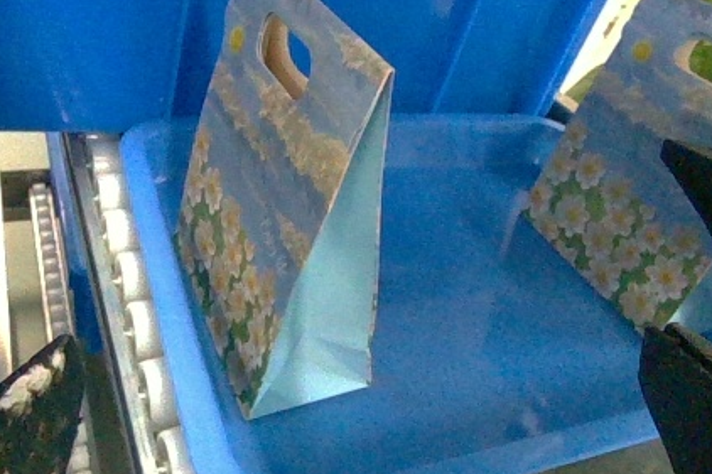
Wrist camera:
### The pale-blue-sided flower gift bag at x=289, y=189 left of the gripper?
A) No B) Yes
B) Yes

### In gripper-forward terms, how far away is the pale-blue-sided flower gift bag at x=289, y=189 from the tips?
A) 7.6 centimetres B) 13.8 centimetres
B) 13.8 centimetres

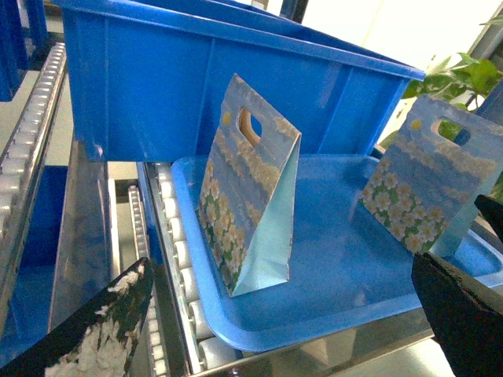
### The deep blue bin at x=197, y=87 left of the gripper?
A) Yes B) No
A) Yes

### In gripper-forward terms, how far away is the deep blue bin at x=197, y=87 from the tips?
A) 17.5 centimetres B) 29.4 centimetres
B) 29.4 centimetres

